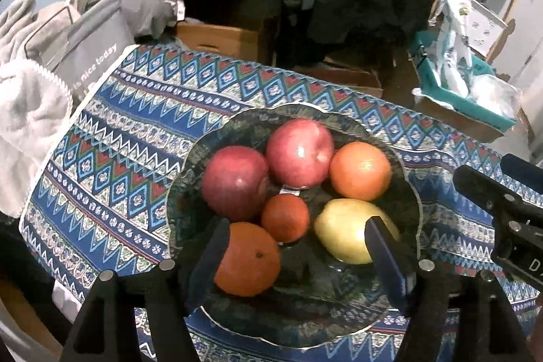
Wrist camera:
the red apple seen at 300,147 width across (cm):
6.3
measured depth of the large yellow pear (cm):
19.1
